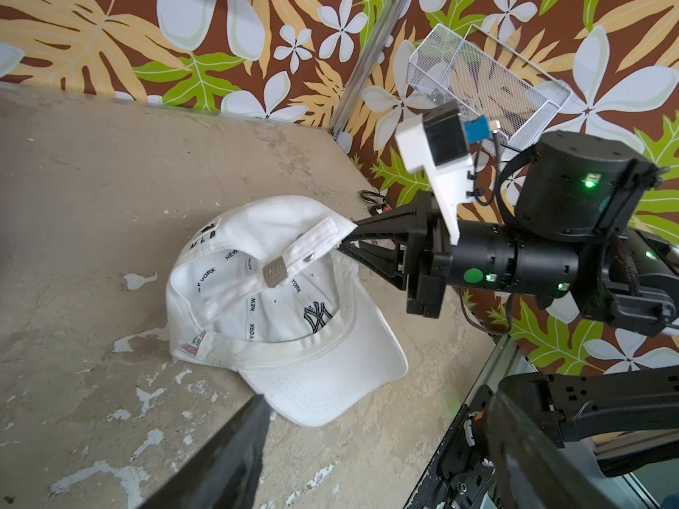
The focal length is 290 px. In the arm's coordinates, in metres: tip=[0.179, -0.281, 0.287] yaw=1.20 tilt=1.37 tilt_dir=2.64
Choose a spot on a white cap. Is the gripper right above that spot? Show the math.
White cap: pixel (330, 374)
Spot straight below the gripper: below the picture
Offset right in the picture ≈ 0.069 m
Offset up in the picture ≈ 0.128 m
Picture right, in the arm's axes = (cos(yaw), sin(yaw)) = (cos(1.20), sin(1.20)) = (0.362, 0.932)
Picture up, in the arm's axes = (-sin(yaw), cos(yaw)) = (-0.932, 0.362)
Move = offset right × picture right + offset up × picture up = 0.069 × (0.362, 0.932) + 0.128 × (-0.932, 0.362) = (-0.094, 0.111) m
Target = tip + move = (0.179, -0.281) + (-0.094, 0.111) = (0.085, -0.170) m
Distance to move = √((-0.094)² + 0.111²) = 0.145 m
Lined up (within 0.02 m)? 0.145 ≥ 0.02, so no
